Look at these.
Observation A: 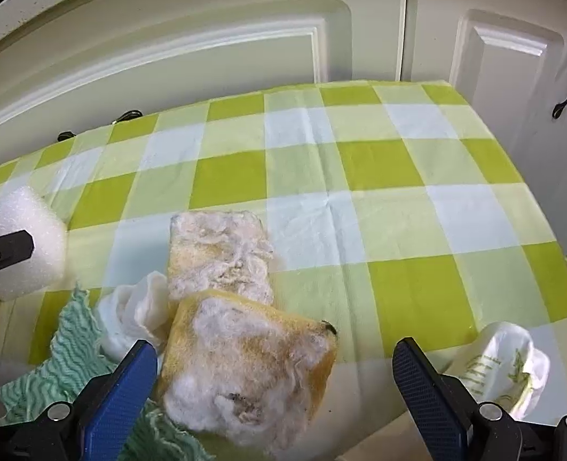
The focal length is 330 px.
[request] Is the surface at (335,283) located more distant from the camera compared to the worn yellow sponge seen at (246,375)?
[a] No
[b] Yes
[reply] [b]
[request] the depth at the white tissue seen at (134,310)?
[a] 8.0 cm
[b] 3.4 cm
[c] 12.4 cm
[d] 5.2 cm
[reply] [c]
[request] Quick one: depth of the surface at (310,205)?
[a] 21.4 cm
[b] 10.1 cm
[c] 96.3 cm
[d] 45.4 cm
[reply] [a]
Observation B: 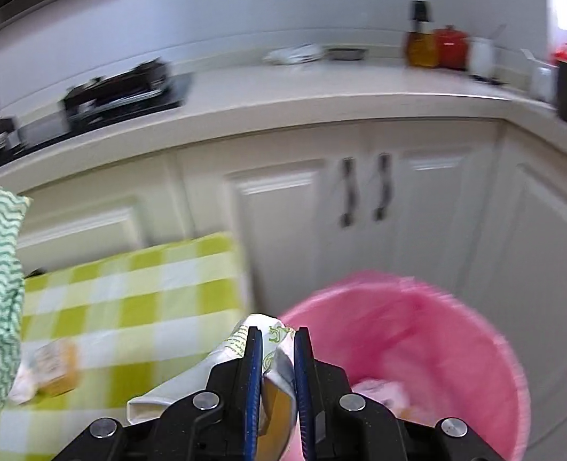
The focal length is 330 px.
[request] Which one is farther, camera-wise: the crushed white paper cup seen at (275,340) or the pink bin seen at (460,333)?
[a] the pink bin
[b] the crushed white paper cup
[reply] [a]
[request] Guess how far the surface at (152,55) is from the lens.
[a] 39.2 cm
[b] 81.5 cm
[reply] [b]
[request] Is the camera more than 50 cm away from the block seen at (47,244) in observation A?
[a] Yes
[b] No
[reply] [b]
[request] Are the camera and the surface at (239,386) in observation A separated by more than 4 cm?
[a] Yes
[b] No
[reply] [a]
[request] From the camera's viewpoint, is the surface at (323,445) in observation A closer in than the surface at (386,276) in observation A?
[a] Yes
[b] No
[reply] [a]
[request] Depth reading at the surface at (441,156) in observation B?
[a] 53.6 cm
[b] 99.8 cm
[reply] [a]
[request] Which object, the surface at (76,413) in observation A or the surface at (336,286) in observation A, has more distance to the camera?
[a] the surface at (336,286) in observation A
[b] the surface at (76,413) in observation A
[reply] [a]
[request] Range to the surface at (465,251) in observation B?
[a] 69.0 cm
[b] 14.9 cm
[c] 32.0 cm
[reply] [a]
